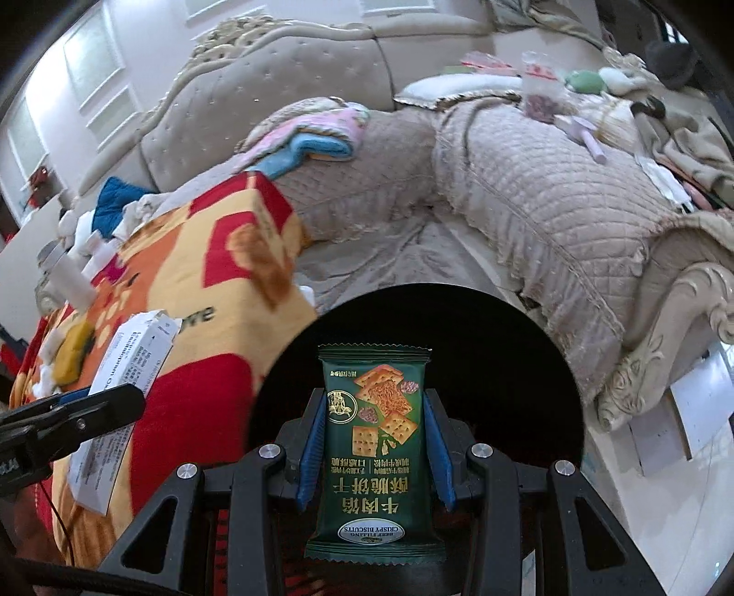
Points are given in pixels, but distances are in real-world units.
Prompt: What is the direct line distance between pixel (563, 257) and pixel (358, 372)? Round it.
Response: They're about 0.55 metres apart.

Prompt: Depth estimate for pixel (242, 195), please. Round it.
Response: Estimated at 0.38 metres.

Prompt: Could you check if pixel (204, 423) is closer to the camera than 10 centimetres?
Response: No

